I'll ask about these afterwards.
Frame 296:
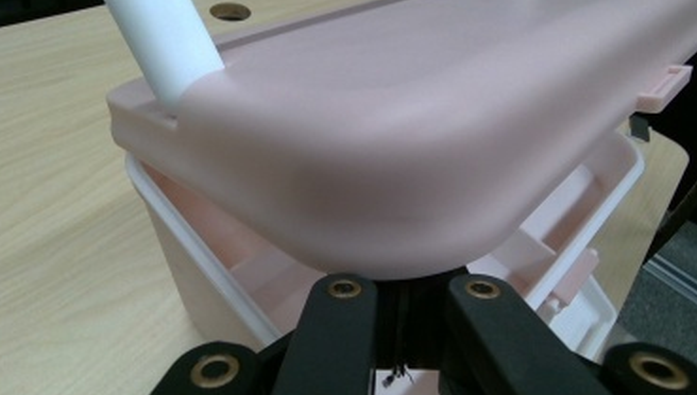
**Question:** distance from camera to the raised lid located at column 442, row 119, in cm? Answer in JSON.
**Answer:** {"estimate_cm": 7.4}

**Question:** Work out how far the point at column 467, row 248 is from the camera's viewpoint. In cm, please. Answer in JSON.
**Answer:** {"estimate_cm": 8.0}

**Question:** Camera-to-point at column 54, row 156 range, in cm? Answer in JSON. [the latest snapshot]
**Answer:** {"estimate_cm": 32.1}

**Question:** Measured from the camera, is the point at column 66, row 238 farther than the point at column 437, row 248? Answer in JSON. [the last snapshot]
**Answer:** {"estimate": true}

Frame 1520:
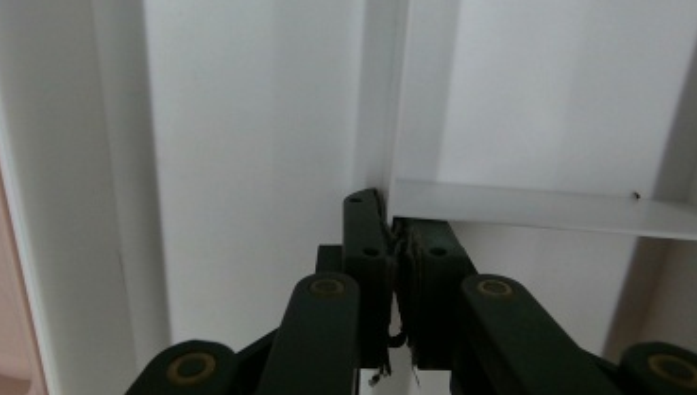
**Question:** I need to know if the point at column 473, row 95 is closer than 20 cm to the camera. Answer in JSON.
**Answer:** {"estimate": true}

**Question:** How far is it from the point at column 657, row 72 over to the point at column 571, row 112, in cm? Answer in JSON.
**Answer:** {"estimate_cm": 2.8}

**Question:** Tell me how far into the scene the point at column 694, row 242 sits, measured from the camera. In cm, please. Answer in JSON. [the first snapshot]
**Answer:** {"estimate_cm": 130.8}

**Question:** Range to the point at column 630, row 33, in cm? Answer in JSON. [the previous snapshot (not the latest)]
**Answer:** {"estimate_cm": 12.3}

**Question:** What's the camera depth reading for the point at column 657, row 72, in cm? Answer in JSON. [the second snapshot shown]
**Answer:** {"estimate_cm": 12.7}

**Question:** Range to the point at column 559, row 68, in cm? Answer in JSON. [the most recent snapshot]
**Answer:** {"estimate_cm": 12.9}

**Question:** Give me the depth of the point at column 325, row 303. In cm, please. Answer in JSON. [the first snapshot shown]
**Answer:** {"estimate_cm": 6.9}

